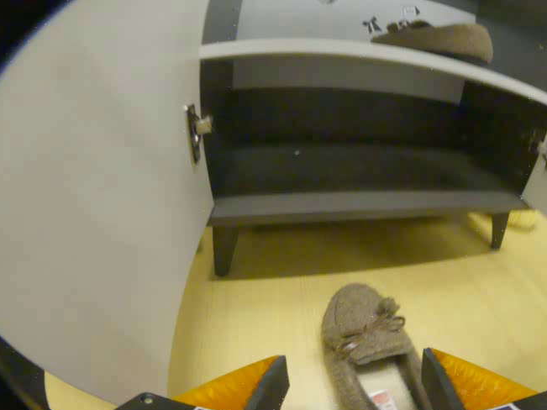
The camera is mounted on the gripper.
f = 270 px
<question>Where along the depth axis is point (421, 84), counting from the camera?</question>
<answer>41.9 cm.</answer>
<question>How much distance separates the camera from point (486, 159)?</question>
<answer>37.4 cm.</answer>
<question>How far is point (419, 288) from where the picture was taken?</question>
<answer>30.5 cm.</answer>
<question>How much distance lies between point (486, 159) and point (419, 288), point to point?</question>
<answer>31.2 cm.</answer>
<question>So how far away from us is point (134, 168) in this picture?</question>
<answer>14.7 cm.</answer>
